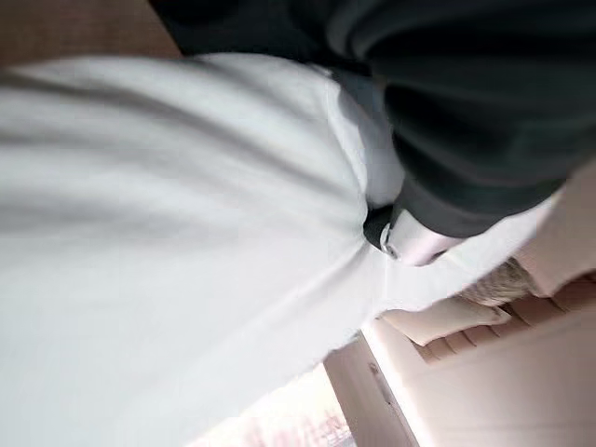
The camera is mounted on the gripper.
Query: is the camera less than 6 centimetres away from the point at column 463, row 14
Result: No
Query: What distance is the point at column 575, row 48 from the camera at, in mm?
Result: About 88 millimetres
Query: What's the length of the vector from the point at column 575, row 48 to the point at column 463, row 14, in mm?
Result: About 37 millimetres
